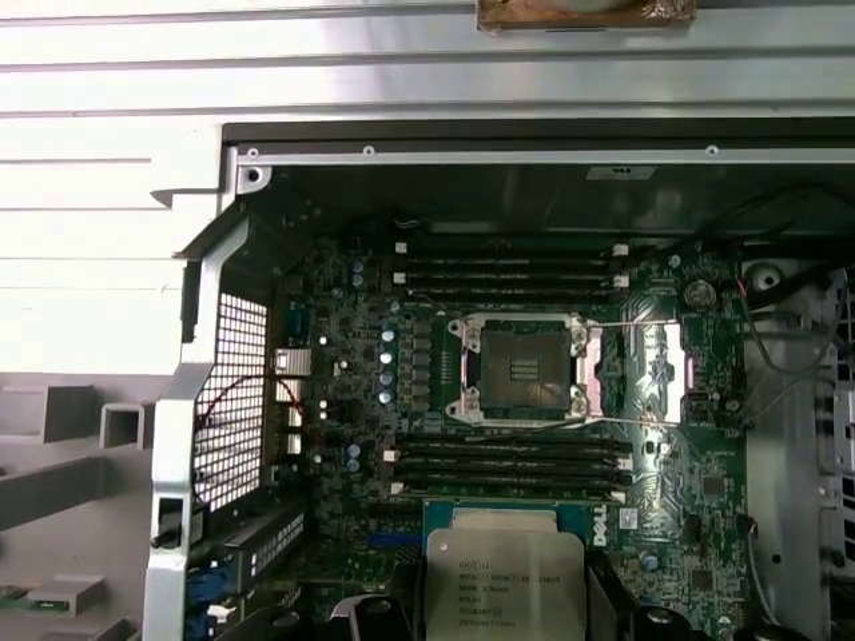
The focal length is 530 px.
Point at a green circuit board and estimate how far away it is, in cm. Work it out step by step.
Pixel: (655, 473)
Endpoints: (308, 431), (742, 438)
Span in the image = sqrt((742 - 308)**2 + (438 - 431)**2) = 434 px
Real span ~ 28.4 cm
Depth = focal length * real span / span in the image = 530 * 28.4 / 434 = 34.7 cm
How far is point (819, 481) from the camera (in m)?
0.345
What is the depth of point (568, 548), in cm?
13.3
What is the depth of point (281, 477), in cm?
34.1
